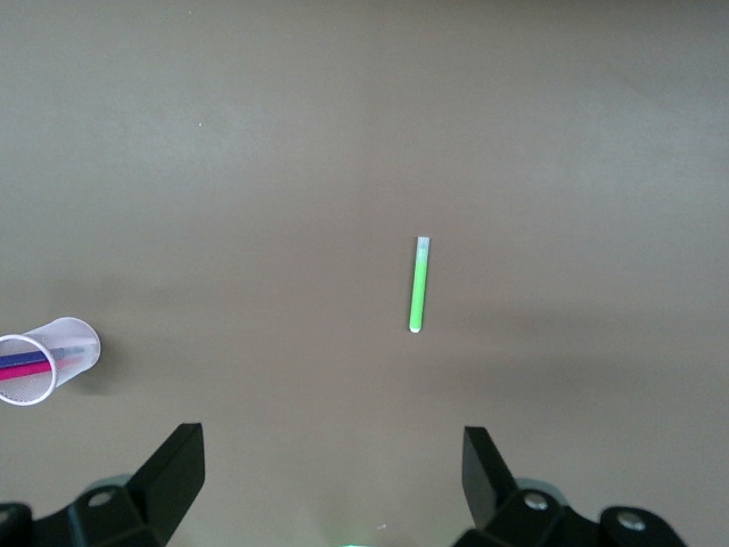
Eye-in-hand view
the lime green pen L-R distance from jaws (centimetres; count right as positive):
8.2
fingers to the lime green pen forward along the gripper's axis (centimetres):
43.2
